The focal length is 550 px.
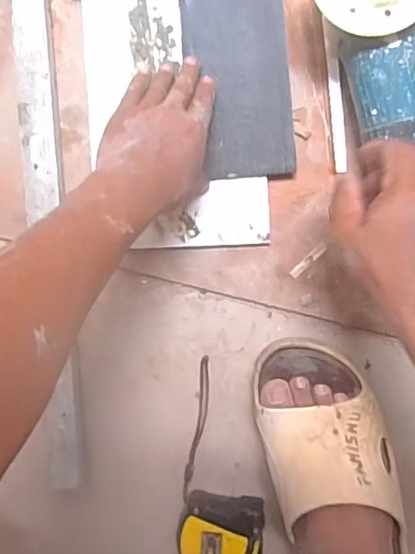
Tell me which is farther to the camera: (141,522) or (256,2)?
(141,522)

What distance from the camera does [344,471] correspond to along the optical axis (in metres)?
0.482

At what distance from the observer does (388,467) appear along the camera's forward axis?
0.503 meters

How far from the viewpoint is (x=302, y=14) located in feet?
1.608

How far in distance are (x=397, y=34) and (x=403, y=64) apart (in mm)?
26

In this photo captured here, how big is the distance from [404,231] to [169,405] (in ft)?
0.982

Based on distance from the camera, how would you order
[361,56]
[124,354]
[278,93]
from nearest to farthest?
[361,56], [278,93], [124,354]

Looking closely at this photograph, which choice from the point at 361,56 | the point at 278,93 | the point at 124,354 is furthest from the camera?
the point at 124,354

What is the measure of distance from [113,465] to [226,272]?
225 millimetres

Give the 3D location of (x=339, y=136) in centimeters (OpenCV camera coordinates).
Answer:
(12.3, -13.1, 49.7)

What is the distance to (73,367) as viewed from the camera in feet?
1.781

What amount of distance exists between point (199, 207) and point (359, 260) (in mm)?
185

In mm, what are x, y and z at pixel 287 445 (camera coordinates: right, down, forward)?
(68, 141, 492)

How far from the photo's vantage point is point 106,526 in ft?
1.912

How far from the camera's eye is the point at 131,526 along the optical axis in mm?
582

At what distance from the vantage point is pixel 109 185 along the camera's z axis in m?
0.364

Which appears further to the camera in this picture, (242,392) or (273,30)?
(242,392)

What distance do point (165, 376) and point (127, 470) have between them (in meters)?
0.103

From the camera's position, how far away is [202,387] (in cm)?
55.1

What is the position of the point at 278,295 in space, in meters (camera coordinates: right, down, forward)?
(0.067, 0.016, 0.529)

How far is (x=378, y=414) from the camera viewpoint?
1.659ft

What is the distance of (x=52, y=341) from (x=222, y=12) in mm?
350

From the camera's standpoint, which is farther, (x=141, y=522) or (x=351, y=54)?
(x=141, y=522)
